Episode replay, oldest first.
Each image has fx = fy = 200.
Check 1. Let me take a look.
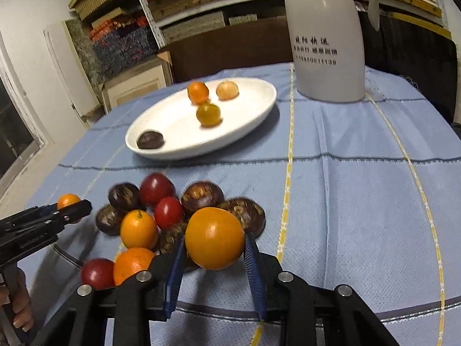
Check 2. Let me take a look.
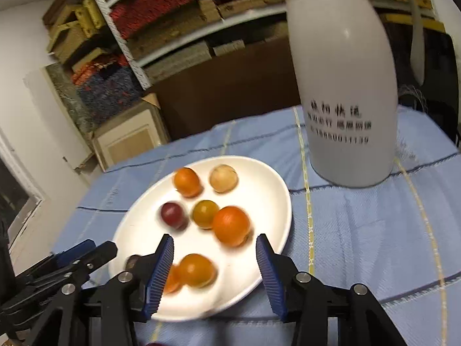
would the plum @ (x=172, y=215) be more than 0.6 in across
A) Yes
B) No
A
